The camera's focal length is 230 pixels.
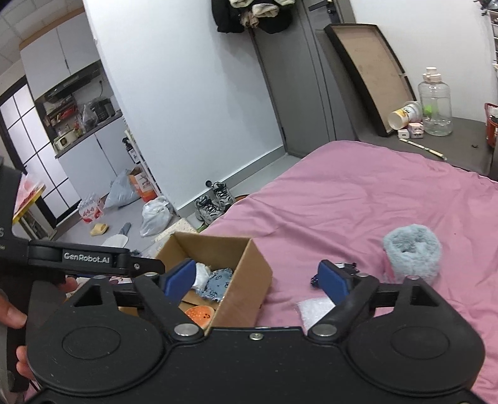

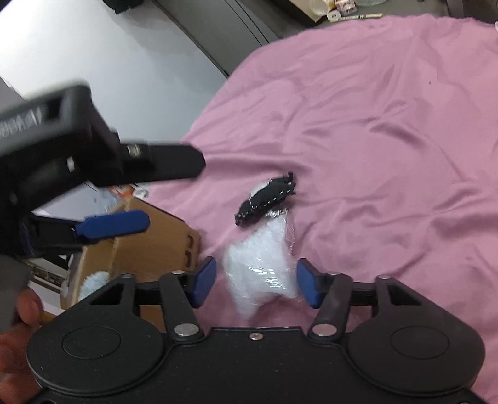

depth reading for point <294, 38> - 38 cm.
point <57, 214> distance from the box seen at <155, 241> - 252 cm.
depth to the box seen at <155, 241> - 21 cm.
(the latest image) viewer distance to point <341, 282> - 8 cm.
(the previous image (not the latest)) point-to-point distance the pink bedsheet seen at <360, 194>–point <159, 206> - 127 cm.
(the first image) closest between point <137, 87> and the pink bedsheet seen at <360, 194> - The pink bedsheet seen at <360, 194>.
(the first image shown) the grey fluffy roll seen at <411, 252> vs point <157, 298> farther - The grey fluffy roll seen at <411, 252>.
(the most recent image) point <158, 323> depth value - 16 cm.
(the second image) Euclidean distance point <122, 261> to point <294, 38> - 47 cm.
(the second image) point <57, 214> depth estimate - 186 cm.
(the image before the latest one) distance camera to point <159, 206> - 142 cm.
